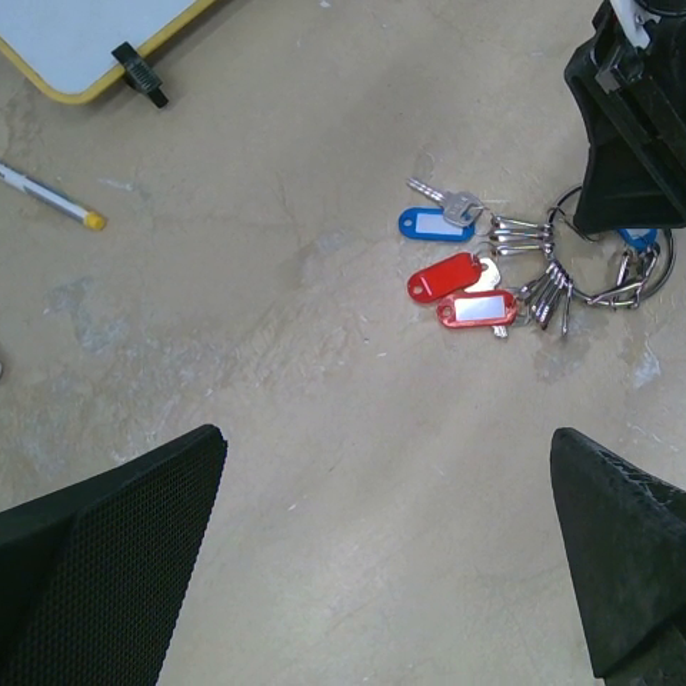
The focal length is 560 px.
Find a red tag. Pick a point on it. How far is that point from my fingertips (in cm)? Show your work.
Where the fingertips would meet: pixel (386, 441), depth: about 14.8 cm
Red tag: pixel (456, 272), depth: about 34.9 cm
Forward = object depth - fingertip depth = 34.9 - 14.8 = 20.1 cm
Right of the fingertips: about 3.3 cm
Down from the fingertips: about -7.2 cm
Distance = sqrt(forward^2 + right^2 + down^2) = sqrt(20.1^2 + 3.3^2 + (-7.2)^2) = 21.6 cm
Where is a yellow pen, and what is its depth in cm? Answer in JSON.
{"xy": [69, 206], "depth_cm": 36.6}
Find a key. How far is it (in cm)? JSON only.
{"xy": [462, 206], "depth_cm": 36.0}
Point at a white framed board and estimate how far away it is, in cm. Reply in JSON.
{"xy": [59, 42], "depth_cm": 35.1}
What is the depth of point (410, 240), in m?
0.36
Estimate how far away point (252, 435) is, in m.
0.34
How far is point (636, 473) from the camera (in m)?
0.11
